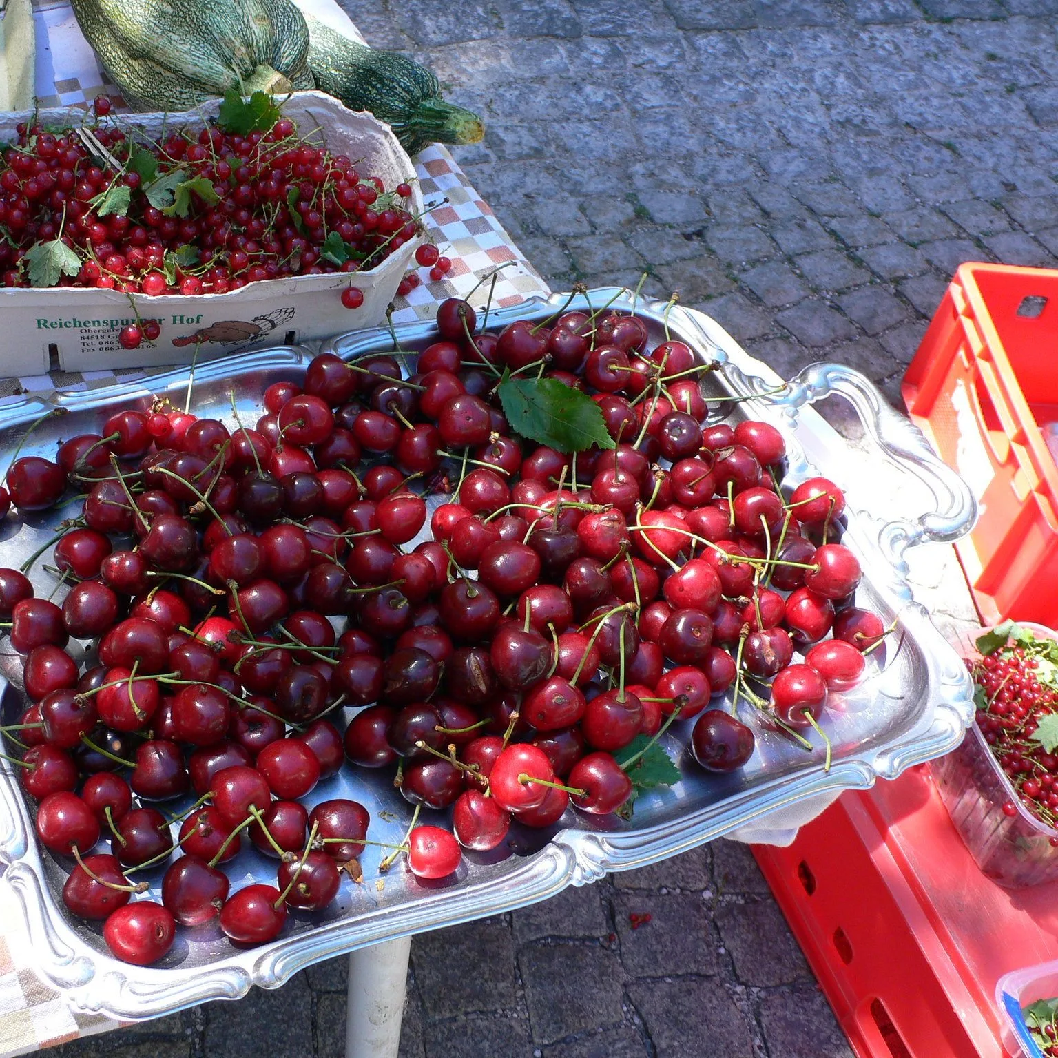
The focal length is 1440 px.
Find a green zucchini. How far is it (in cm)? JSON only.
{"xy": [388, 91], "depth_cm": 83.8}
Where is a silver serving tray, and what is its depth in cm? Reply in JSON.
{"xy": [395, 897], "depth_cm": 53.6}
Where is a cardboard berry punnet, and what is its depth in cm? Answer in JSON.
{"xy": [180, 316], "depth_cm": 68.5}
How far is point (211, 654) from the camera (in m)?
0.558
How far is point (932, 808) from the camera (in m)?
0.712
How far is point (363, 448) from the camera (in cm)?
65.6
